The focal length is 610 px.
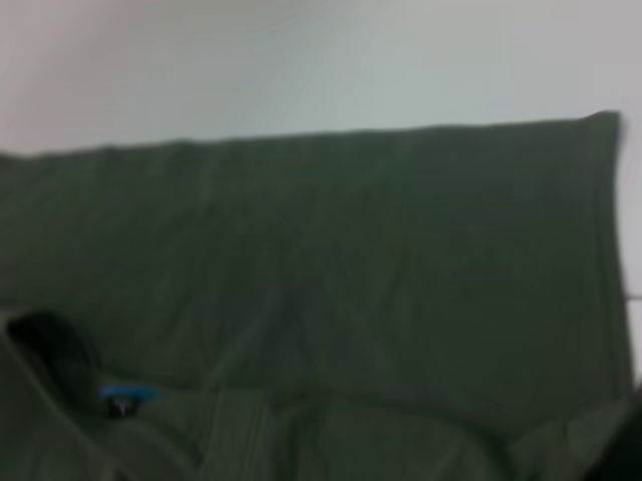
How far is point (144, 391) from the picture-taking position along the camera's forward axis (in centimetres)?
33.8

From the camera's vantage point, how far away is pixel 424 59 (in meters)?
0.519

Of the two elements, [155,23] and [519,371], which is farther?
[155,23]

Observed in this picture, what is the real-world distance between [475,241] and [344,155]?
0.133 meters

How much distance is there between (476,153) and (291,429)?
0.225 meters

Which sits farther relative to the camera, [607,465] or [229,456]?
[229,456]

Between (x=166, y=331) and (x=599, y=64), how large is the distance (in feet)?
1.187

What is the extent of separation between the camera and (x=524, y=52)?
1.605ft

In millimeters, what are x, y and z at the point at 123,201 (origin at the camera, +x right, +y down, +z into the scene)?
(-156, -32, 471)

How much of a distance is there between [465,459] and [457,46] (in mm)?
369

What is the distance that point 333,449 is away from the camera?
28.5cm

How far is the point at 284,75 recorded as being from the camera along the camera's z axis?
559mm

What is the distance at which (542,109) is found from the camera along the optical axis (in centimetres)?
43.4

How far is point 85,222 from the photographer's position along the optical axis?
1.516 feet

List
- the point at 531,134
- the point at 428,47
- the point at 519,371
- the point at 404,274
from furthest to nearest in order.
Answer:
the point at 428,47 → the point at 531,134 → the point at 404,274 → the point at 519,371

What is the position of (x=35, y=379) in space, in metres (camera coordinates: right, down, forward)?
(-0.168, 0.079, 0.354)

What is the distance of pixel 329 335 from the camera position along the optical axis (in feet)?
1.090
